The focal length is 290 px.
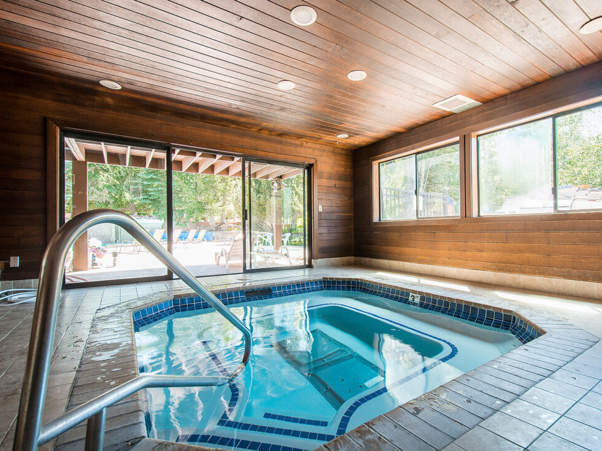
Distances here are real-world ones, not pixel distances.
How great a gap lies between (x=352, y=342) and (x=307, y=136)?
12.2 ft

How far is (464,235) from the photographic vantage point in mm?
4170

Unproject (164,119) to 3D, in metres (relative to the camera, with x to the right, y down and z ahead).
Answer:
(-1.96, -1.52, 4.18)

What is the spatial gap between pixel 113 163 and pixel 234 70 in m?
2.31

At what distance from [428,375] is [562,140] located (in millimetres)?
3196

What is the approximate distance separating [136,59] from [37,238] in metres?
2.43

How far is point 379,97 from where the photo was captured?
12.1 ft

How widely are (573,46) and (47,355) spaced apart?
417 centimetres

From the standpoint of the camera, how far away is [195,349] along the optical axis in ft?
8.16

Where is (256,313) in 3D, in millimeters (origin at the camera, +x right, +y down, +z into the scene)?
(-528, 1040, 3440)

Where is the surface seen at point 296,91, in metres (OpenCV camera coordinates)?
(-0.06, -1.63, 3.54)

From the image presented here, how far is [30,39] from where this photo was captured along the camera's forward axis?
2587 mm

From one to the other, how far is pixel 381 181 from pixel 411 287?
261 cm

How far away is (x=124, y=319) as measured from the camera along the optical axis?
2.49m

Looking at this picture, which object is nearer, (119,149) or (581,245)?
(581,245)

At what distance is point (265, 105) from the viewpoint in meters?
3.90

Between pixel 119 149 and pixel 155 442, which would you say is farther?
pixel 119 149

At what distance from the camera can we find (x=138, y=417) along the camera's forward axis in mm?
1218

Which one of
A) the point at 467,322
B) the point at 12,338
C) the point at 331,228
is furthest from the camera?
the point at 331,228

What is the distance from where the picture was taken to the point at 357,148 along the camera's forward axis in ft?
19.6

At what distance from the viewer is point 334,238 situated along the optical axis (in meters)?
5.83

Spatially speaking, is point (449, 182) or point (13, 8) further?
point (449, 182)

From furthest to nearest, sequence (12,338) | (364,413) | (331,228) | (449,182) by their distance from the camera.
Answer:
(331,228) → (449,182) → (12,338) → (364,413)
